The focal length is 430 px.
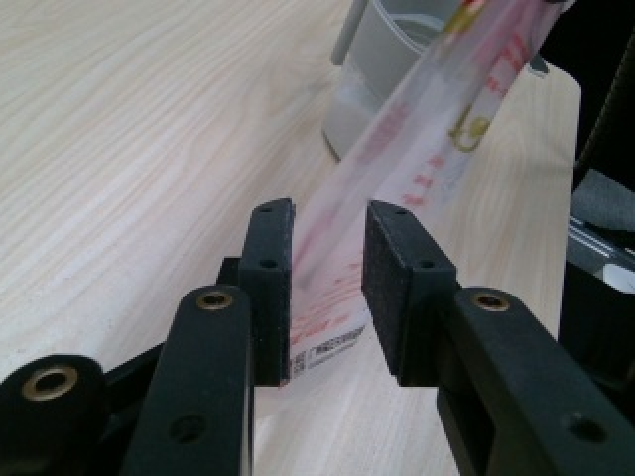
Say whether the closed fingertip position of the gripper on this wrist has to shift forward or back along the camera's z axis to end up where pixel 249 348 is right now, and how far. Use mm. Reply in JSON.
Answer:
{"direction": "back", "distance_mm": 47}

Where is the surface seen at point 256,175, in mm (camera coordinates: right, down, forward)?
(-40, -41, 286)

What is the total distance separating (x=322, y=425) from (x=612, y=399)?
164 mm

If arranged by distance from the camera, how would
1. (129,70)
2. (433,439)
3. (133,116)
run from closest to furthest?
1. (433,439)
2. (133,116)
3. (129,70)

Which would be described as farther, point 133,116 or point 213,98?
point 213,98

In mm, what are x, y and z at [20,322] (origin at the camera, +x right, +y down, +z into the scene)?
(-139, 40, 196)

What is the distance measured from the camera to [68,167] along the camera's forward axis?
9.78 inches

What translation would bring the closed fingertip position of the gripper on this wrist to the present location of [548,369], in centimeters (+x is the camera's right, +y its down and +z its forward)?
(2.6, 1.6, -5.2)

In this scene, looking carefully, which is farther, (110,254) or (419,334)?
(110,254)

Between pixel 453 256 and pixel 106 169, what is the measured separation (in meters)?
0.229

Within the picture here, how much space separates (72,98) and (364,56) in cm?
19.2

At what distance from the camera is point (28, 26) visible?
304 mm

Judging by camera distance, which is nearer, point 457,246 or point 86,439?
point 86,439

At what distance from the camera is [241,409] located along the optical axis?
5.2cm

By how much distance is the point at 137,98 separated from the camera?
295 millimetres

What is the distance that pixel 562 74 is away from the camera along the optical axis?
0.490 m

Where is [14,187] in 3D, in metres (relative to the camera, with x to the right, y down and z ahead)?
(-0.168, -0.028, 0.232)

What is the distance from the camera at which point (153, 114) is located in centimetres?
29.1

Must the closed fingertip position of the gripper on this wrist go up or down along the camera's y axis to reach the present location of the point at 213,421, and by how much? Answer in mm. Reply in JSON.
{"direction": "down", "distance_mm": 20}

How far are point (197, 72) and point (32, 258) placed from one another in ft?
0.609

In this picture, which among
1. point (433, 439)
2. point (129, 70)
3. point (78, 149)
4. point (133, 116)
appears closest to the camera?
point (433, 439)

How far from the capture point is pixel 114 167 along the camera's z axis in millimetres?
257

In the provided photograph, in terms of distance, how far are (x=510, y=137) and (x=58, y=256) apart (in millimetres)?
368

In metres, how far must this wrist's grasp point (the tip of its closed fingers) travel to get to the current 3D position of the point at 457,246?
0.209

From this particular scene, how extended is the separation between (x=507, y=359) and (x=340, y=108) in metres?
0.255

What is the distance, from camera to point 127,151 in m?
0.267

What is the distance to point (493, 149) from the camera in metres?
0.375
